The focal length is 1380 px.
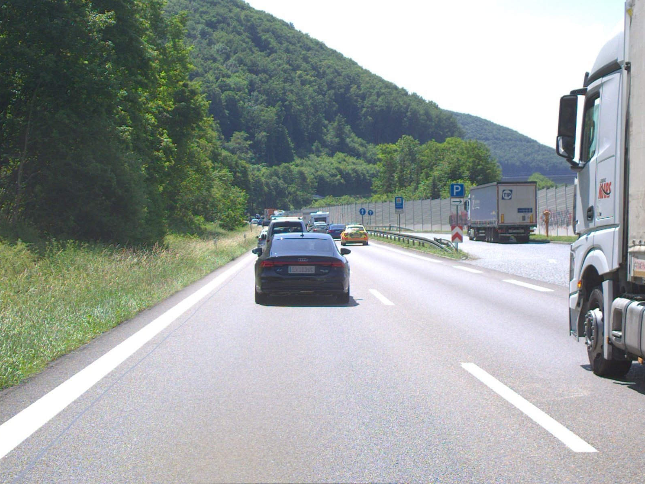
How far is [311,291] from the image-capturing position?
26.1 metres

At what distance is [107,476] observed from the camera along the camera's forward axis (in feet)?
27.8

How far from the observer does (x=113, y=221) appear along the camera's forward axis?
4673 cm

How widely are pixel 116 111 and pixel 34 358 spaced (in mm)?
34658

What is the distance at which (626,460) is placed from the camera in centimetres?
926

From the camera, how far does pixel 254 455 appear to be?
9.25 m

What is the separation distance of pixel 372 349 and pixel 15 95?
110ft

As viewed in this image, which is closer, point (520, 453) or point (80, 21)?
point (520, 453)

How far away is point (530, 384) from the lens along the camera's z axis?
1358 cm

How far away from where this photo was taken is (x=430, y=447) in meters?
9.62

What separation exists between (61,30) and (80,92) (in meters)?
2.82

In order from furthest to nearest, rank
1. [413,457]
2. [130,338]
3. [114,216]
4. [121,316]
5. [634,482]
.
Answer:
[114,216] → [121,316] → [130,338] → [413,457] → [634,482]

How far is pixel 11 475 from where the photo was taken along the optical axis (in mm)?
8443

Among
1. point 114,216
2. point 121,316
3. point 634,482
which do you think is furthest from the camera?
point 114,216

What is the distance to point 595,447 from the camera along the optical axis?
9717 millimetres

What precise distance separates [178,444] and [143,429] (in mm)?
722

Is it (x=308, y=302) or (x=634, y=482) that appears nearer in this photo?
(x=634, y=482)

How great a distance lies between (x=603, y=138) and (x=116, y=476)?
7.99 metres

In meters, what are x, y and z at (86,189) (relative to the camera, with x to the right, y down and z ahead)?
(-7.91, -1.73, 46.25)

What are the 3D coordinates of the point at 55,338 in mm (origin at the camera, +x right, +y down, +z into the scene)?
(-3196, 1145, 16475)

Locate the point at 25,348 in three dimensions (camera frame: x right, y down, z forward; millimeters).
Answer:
(-2933, 1045, 13600)

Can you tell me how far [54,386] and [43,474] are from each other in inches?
183
